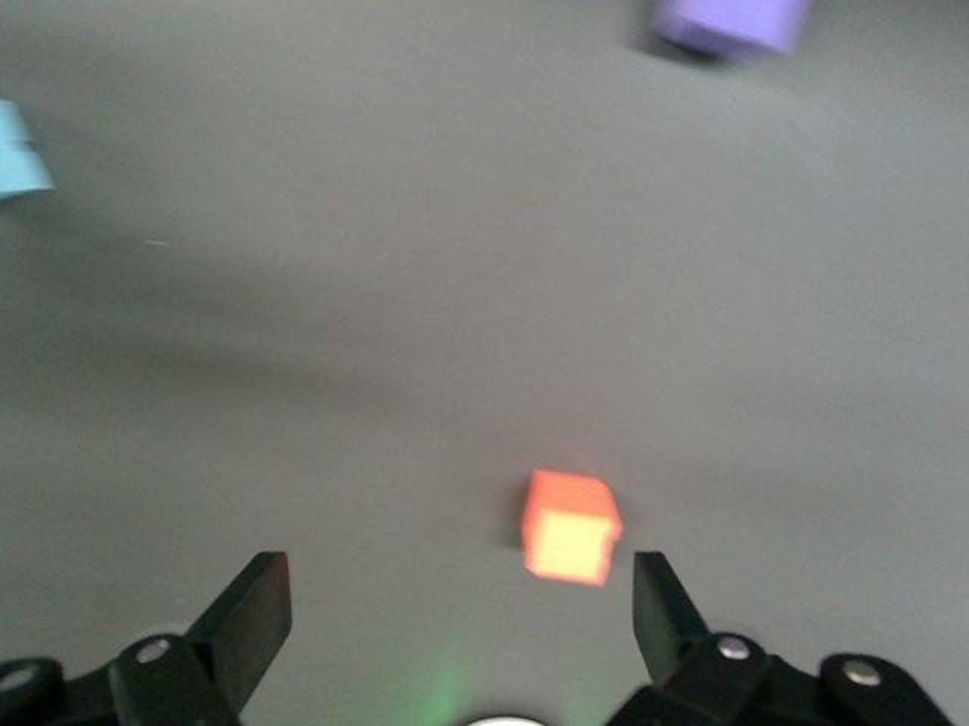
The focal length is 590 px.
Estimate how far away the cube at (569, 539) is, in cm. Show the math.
Actual span ≈ 8.9 cm
Edges: (563, 579), (579, 476)
Apparent span = √((579 - 563)² + (579 - 476)²) = 104 px
Distance = focal length · actual span / apparent span = 590 · 8.9 / 104 = 50.5 cm
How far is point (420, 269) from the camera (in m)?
0.46
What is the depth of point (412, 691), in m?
0.62
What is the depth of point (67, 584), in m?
0.56
